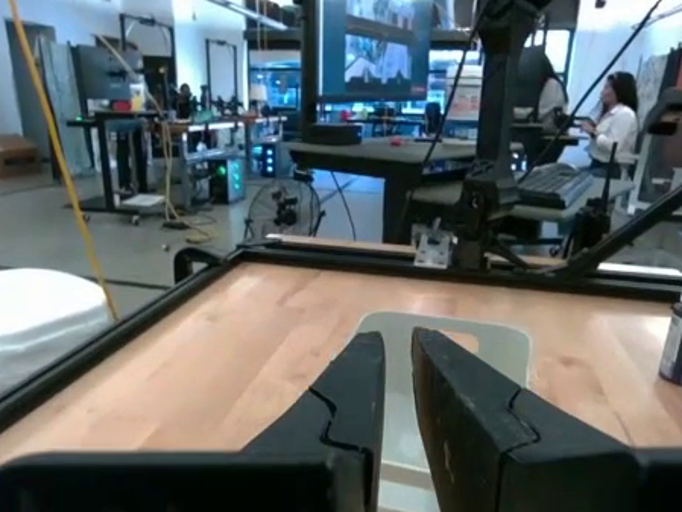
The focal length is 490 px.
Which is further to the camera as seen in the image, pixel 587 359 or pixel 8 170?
pixel 8 170

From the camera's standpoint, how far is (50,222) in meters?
3.89

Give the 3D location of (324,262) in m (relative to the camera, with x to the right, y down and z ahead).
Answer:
(-0.026, 0.010, 0.775)

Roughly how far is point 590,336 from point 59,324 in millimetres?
1054

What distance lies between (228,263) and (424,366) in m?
0.69

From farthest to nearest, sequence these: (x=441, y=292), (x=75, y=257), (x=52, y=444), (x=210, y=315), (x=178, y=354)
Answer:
1. (x=75, y=257)
2. (x=441, y=292)
3. (x=210, y=315)
4. (x=178, y=354)
5. (x=52, y=444)

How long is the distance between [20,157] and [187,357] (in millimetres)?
5778

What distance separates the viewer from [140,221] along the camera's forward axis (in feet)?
12.93

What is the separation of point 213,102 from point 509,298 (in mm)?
4506

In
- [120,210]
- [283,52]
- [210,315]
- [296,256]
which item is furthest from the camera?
[283,52]

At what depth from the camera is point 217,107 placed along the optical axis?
4693mm

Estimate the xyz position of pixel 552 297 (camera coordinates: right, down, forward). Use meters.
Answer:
(0.295, 0.057, 0.682)

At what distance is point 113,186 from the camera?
4.10m

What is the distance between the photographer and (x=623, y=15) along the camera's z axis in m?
3.59

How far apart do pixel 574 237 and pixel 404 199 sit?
0.42 m

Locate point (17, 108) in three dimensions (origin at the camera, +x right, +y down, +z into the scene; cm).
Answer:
(-349.8, -159.4, 533.1)

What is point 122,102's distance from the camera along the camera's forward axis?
3866mm

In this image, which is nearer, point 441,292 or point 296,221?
point 441,292

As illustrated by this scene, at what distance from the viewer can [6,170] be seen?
16.730 feet

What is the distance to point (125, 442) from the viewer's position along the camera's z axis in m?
0.38

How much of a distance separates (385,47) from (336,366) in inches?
57.87

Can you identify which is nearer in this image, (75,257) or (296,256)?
(296,256)

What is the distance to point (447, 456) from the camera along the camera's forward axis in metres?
0.08
